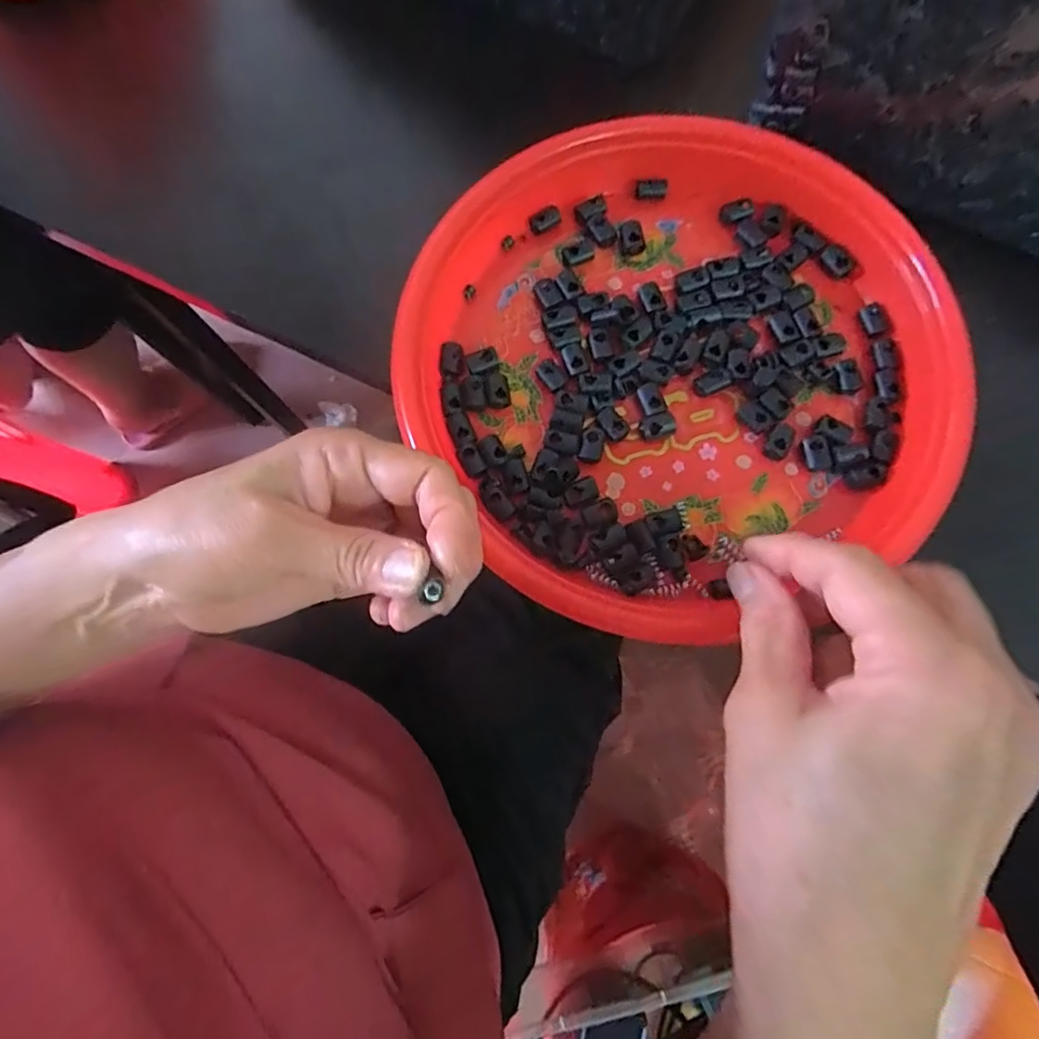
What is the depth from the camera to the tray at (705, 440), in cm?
26.3
